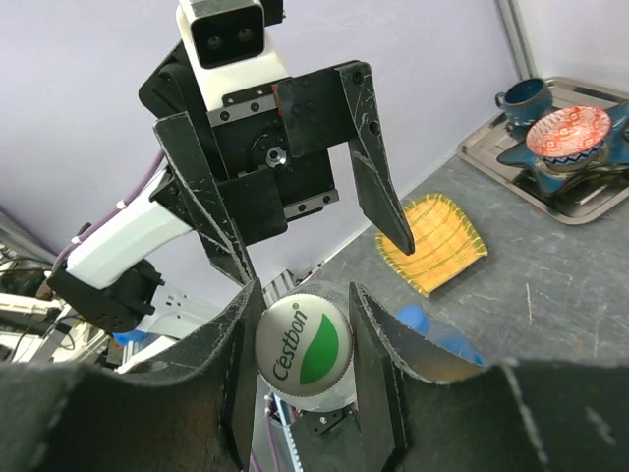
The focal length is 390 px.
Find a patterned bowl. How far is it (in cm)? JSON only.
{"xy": [566, 138], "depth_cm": 63.7}
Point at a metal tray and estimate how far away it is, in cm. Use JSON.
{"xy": [577, 206], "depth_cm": 60.6}
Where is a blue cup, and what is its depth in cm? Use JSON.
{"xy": [527, 100], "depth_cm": 73.1}
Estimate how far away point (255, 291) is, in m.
0.133
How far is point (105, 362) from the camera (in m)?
1.678
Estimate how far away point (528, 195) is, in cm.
66.6
